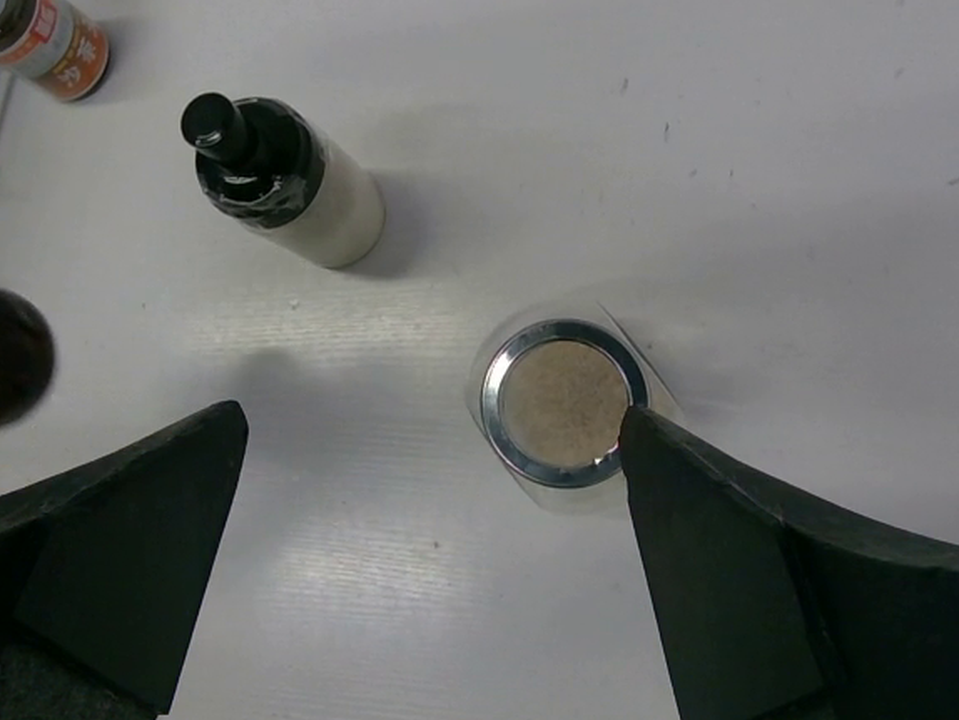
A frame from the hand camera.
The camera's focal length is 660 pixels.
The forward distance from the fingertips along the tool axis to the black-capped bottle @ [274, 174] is 6.4 inches.
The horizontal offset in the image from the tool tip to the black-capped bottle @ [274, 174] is 3.0 inches left.
